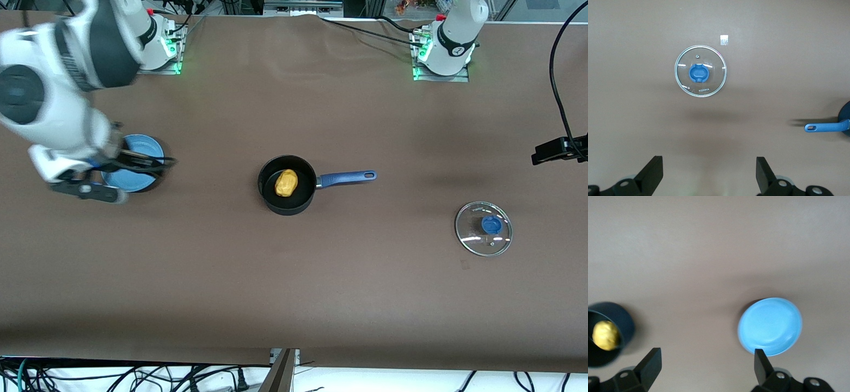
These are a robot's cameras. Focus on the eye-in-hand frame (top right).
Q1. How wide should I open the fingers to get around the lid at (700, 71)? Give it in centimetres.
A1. Around 16.9 cm

